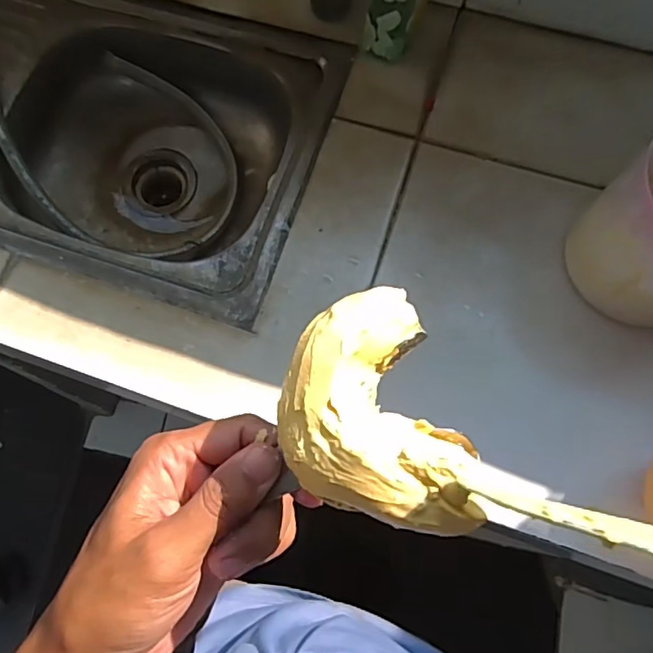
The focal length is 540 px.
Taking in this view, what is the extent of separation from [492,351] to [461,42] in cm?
40.2

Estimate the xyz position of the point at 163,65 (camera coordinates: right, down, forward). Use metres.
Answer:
(-0.237, -0.375, 0.763)

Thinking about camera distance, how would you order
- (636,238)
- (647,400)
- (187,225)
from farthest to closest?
(187,225) → (647,400) → (636,238)

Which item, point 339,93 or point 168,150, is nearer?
point 339,93

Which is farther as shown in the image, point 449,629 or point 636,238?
point 449,629

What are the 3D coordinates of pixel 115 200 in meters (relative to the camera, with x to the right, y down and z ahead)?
(-0.304, -0.180, 0.743)

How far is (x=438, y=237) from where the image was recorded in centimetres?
64.6

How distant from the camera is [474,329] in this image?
625 millimetres

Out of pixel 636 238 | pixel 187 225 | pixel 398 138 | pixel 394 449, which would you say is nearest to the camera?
pixel 394 449

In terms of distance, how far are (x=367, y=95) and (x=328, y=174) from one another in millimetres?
123

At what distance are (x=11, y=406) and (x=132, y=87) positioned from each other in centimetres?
93.7

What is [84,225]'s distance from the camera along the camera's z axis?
721 millimetres

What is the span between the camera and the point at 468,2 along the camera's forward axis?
740 millimetres

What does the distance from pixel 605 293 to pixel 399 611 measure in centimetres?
41.8

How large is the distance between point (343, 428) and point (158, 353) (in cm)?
44.5

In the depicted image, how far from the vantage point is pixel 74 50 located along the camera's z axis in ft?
2.295

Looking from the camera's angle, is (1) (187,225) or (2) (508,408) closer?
(2) (508,408)

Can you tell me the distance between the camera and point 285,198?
64.5 centimetres

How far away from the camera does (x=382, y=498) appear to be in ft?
0.512

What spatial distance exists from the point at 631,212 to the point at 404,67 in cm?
33.8

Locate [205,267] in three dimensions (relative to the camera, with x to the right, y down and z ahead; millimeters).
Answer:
(-143, -69, 617)

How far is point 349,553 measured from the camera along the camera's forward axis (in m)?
0.672

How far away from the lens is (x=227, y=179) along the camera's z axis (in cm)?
77.6
